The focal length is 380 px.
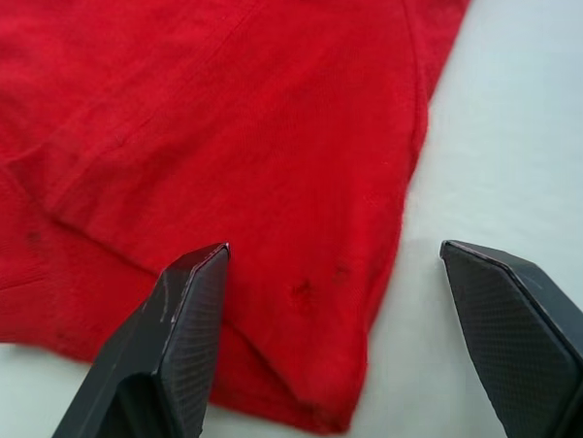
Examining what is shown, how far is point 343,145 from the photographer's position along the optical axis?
0.116 metres

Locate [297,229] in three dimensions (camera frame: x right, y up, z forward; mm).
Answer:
(2, -3, 106)

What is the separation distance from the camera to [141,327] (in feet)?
0.211

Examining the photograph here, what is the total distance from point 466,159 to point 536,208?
0.025 m

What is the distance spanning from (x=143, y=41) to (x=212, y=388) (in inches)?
4.82

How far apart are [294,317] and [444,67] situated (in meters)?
0.099

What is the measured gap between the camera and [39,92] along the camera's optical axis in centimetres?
13.5

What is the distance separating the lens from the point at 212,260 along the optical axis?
0.083 meters

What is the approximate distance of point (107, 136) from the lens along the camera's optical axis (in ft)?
0.391

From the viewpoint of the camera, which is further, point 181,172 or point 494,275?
point 181,172

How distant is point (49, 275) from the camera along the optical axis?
107 mm

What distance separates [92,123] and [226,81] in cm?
4.6

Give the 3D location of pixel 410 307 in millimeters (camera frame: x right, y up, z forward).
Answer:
(31, -23, 98)

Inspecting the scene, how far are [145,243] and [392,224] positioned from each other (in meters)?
0.069

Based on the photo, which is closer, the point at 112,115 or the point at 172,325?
the point at 172,325

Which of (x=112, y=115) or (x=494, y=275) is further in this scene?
(x=112, y=115)

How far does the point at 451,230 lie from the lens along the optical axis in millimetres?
110

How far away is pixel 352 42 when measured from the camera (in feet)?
0.432

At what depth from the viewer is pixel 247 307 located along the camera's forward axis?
9.7 centimetres

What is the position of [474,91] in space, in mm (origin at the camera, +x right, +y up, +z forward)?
(63, 44, 130)

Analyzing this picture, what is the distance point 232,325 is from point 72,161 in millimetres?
72
